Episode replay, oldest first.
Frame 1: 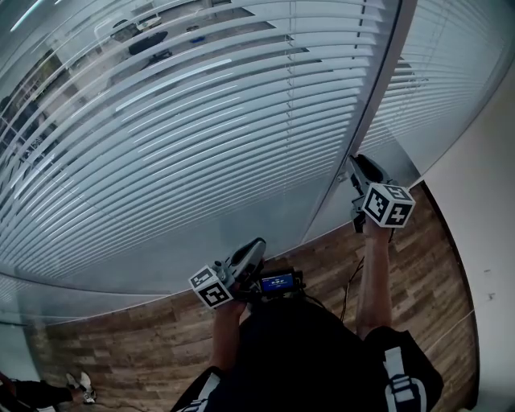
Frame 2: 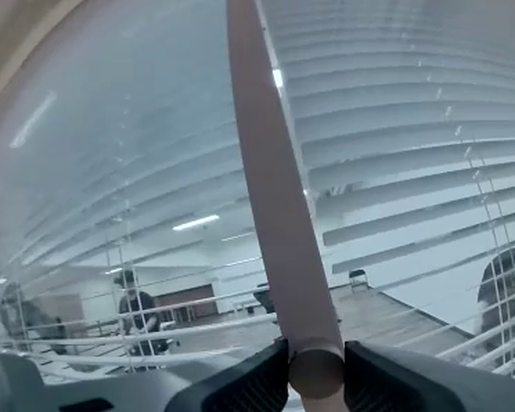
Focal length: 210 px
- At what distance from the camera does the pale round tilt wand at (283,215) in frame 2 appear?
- 12.1 centimetres
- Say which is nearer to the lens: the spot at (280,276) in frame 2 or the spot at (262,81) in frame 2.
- the spot at (280,276) in frame 2
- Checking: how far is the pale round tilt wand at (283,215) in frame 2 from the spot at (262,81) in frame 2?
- 9.9 centimetres
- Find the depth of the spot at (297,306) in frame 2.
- 10.5 centimetres
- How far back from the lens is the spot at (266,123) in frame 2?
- 13.6 centimetres
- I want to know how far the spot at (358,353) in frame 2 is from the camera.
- 6.7 centimetres
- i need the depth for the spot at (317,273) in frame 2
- 10.6 centimetres
